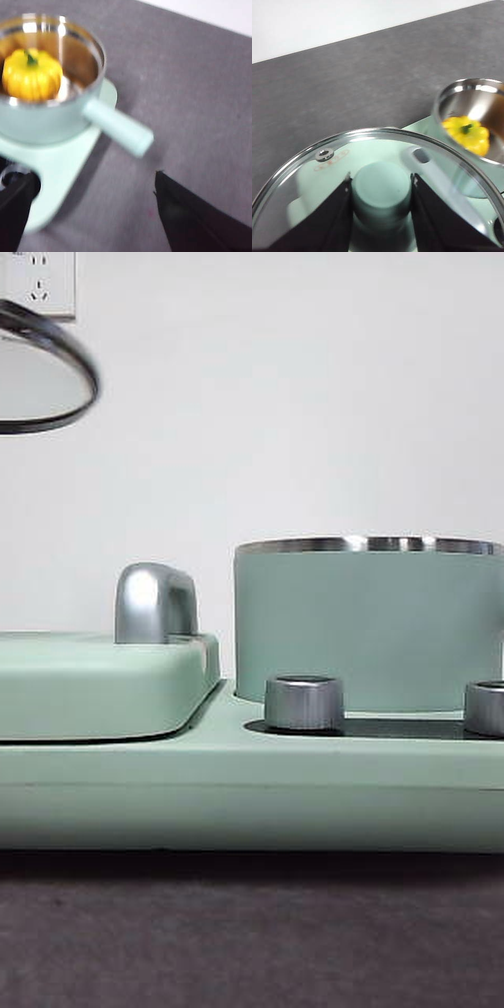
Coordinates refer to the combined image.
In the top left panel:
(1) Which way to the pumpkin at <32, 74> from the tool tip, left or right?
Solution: left
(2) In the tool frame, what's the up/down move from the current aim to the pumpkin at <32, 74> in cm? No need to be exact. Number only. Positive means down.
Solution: -1
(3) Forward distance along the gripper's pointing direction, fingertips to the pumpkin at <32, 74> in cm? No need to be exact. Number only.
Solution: 22
